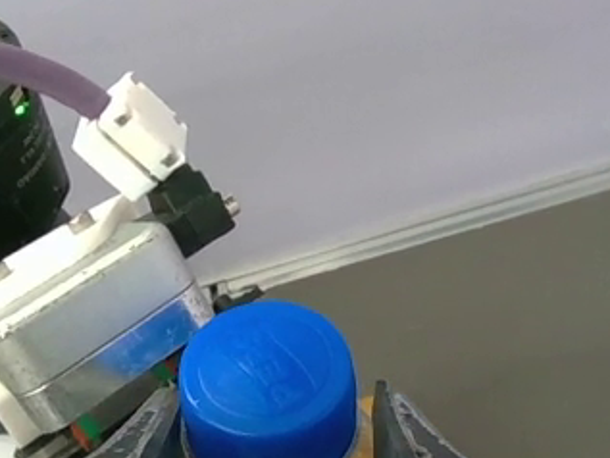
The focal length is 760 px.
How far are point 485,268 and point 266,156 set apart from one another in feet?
0.756

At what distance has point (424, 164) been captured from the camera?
772mm

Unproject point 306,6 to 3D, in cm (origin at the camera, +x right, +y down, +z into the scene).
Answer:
(0.2, -17.7, 62.4)

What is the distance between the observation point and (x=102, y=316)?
5.55 inches

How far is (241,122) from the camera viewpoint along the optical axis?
693 millimetres

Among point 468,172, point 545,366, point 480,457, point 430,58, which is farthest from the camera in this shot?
point 468,172

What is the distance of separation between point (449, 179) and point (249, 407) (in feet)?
2.284

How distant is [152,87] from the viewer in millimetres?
650

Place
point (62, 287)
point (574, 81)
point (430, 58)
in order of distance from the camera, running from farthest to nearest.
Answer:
point (574, 81) → point (430, 58) → point (62, 287)

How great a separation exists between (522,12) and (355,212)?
253 millimetres

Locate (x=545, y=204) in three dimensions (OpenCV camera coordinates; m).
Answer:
(0.234, -0.022, 0.737)

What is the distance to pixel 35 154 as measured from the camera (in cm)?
21.8

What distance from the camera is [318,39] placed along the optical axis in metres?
0.648

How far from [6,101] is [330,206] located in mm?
597

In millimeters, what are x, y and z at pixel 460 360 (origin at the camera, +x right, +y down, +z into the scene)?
(133, 113, 637)

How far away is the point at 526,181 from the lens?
31.91 inches

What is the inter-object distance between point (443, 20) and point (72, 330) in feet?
1.893

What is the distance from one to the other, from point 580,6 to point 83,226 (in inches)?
24.63

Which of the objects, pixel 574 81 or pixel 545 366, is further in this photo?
pixel 574 81

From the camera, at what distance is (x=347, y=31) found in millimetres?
649

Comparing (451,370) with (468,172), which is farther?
(468,172)

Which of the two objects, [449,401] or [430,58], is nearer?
[449,401]

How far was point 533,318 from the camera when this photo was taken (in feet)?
2.135
